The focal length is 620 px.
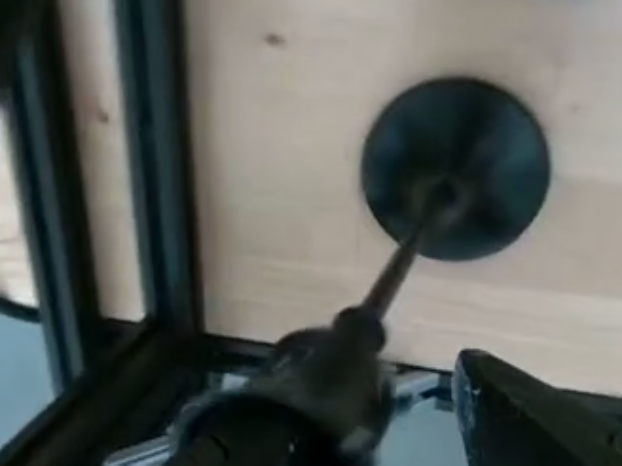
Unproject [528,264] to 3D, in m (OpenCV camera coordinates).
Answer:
(0.086, 0.012, 0.240)

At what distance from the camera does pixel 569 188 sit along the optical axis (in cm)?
22.5

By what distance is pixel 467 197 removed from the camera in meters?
0.228

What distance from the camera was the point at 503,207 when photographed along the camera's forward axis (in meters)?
0.225

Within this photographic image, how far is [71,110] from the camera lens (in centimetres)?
27.0

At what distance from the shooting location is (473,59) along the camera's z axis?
0.726 feet

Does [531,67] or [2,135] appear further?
[2,135]

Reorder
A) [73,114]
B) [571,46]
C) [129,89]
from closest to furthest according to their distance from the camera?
[571,46], [129,89], [73,114]

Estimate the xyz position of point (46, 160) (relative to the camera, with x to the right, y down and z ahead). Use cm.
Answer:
(-11.2, -3.1, 26.5)

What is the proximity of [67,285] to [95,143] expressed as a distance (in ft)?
0.216

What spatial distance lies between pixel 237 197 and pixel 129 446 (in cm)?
11.1

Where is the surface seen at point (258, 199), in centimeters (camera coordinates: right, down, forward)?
(-2.2, -1.4, 26.8)

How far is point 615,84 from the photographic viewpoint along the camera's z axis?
210mm

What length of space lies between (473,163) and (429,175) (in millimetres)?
16

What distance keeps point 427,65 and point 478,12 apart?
0.081 feet

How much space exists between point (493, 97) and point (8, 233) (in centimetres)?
22.9

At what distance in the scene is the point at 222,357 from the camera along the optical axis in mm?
297

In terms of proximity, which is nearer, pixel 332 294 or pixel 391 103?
pixel 391 103

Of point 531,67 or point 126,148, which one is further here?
point 126,148

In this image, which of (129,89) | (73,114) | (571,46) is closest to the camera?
(571,46)

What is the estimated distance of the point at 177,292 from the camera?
277 millimetres

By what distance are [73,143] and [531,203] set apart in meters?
0.194

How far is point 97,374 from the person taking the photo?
0.251m
